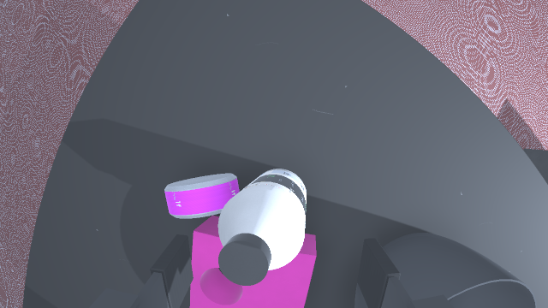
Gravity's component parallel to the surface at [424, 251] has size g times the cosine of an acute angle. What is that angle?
5 degrees
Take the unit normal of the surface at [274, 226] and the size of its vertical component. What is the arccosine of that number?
60 degrees
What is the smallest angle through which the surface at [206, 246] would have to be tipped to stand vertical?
90 degrees
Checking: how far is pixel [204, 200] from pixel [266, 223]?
11 cm
